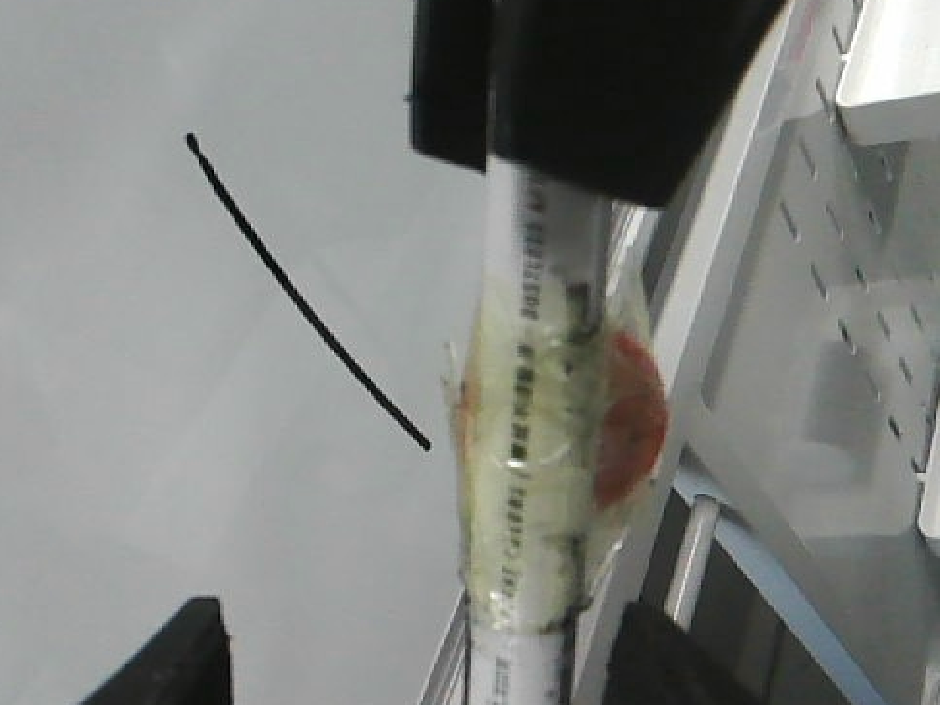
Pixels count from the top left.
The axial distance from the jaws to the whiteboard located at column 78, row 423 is 2.4 in.
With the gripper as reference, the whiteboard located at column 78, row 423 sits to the left.
